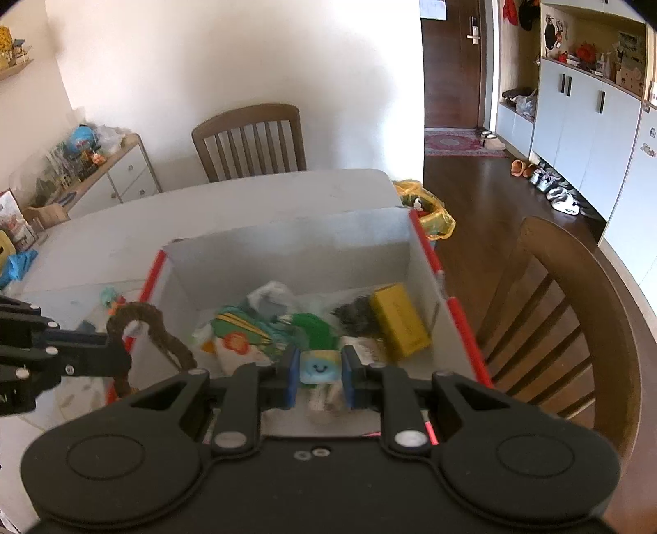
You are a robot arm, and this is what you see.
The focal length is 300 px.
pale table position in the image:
x=246, y=193
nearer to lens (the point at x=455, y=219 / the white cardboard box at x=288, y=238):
the white cardboard box at x=288, y=238
